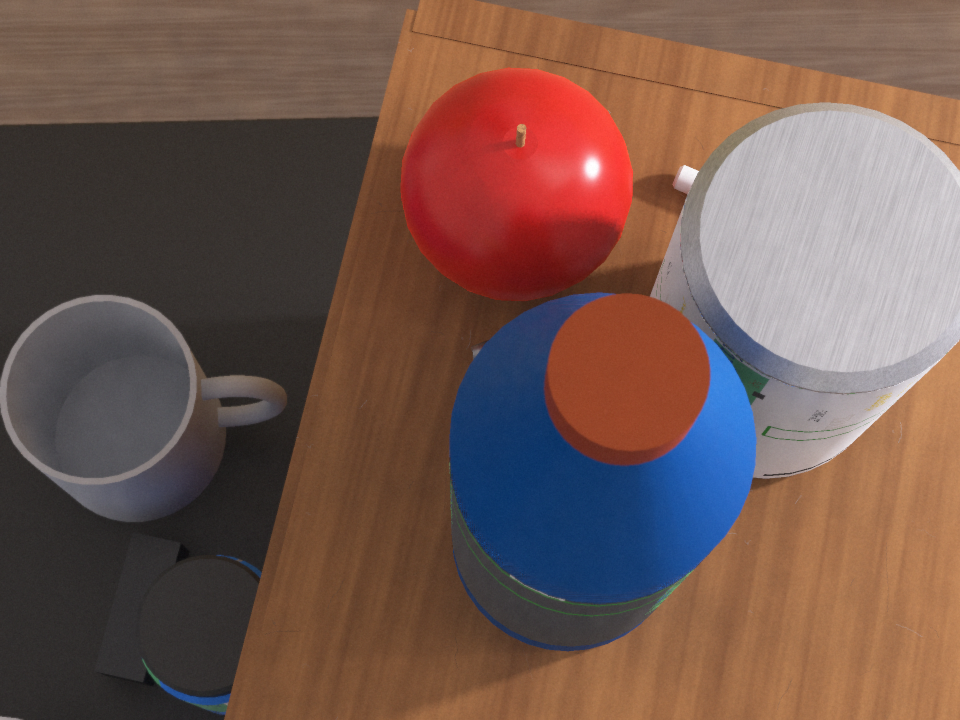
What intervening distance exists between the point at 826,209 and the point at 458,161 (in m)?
0.107

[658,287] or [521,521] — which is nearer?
[521,521]

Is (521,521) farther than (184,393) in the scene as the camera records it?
No

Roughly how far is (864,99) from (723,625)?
6.82 inches

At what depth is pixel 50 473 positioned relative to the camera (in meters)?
0.735

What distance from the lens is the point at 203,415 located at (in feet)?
2.528

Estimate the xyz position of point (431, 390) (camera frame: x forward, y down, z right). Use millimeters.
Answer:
(492, 9, -15)

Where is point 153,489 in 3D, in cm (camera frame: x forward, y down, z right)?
(77.1, 6.1, -15.4)

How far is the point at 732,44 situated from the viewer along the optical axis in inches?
41.51

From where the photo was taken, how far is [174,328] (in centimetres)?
75.4

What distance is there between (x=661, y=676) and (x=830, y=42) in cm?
67.9

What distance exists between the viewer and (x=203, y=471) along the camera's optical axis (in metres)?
0.811

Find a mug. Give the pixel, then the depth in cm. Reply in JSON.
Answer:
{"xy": [122, 407], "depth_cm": 84.0}

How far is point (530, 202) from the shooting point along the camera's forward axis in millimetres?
445

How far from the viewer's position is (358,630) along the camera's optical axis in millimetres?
472

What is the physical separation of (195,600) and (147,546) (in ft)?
0.325

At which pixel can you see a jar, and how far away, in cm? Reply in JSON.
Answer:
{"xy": [197, 627], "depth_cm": 70.5}

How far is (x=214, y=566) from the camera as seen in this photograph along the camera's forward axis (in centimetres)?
71.2
